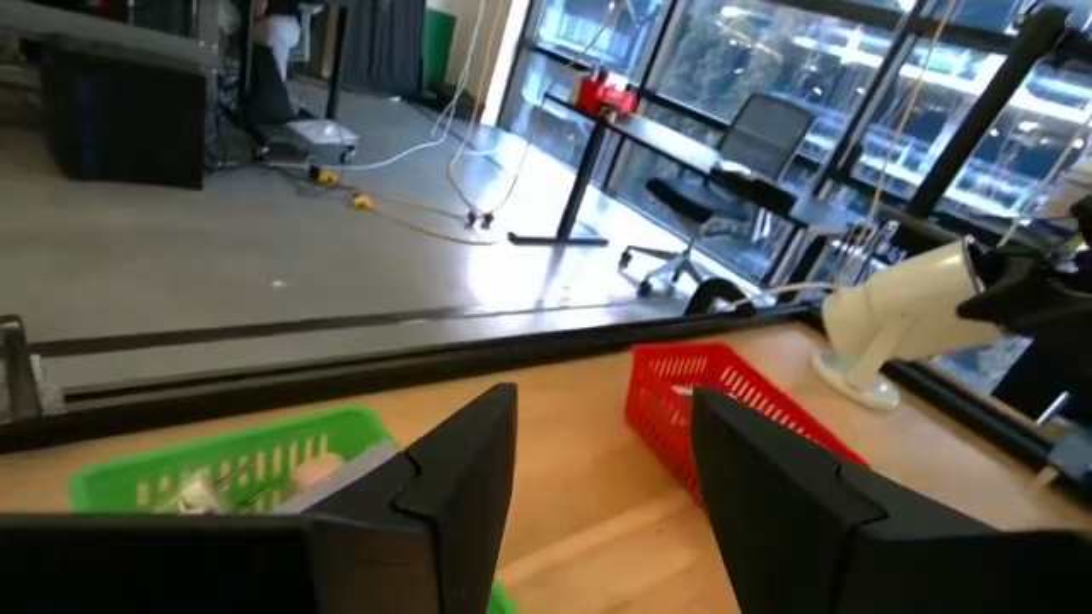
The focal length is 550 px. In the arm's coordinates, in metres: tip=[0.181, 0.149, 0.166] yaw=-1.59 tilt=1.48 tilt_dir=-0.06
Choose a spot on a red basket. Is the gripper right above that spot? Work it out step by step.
Red basket: pixel (691, 367)
Where the gripper would land: below the picture
Gap right in the picture ≈ 0.162 m
Gap up in the picture ≈ 0.306 m
Picture right, in the arm's axes = (cos(yaw), sin(yaw)) = (cos(-1.59), sin(-1.59)) = (-0.019, -1.000)
Picture up, in the arm's axes = (-sin(yaw), cos(yaw)) = (1.000, -0.019)
Move = gap right × picture right + gap up × picture up = 0.162 × (-0.019, -1.000) + 0.306 × (1.000, -0.019) = (0.303, -0.168) m
Target = tip + move = (0.181, 0.149) + (0.303, -0.168) = (0.484, -0.019) m
Length of the move = √(0.303² + (-0.168)²) = 0.346 m
Lined up (within 0.02 m)? 0.346 ≥ 0.02, so no
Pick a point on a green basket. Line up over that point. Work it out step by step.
Green basket: pixel (248, 459)
Where the gripper would land: below the picture
Gap right in the picture ≈ -0.100 m
Gap up in the picture ≈ 0.093 m
Picture right, in the arm's axes = (cos(yaw), sin(yaw)) = (cos(-1.59), sin(-1.59)) = (-0.019, -1.000)
Picture up, in the arm's axes = (-sin(yaw), cos(yaw)) = (1.000, -0.019)
Move = gap right × picture right + gap up × picture up = -0.100 × (-0.019, -1.000) + 0.093 × (1.000, -0.019) = (0.095, 0.098) m
Target = tip + move = (0.181, 0.149) + (0.095, 0.098) = (0.276, 0.247) m
Length of the move = √(0.095² + 0.098²) = 0.136 m
Lined up to begin with (within 0.02 m)? 0.136 ≥ 0.02, so no
